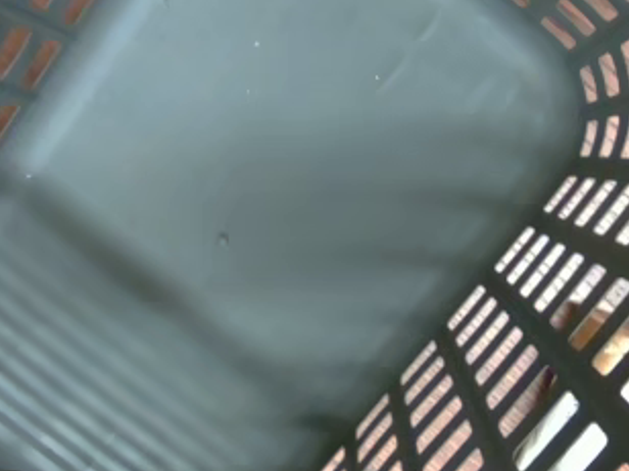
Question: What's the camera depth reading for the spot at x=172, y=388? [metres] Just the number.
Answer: 0.367

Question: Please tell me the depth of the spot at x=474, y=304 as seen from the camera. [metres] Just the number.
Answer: 0.316

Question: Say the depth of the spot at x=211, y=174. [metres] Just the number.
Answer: 0.356

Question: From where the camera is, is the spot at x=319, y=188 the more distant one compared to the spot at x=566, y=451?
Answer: Yes.

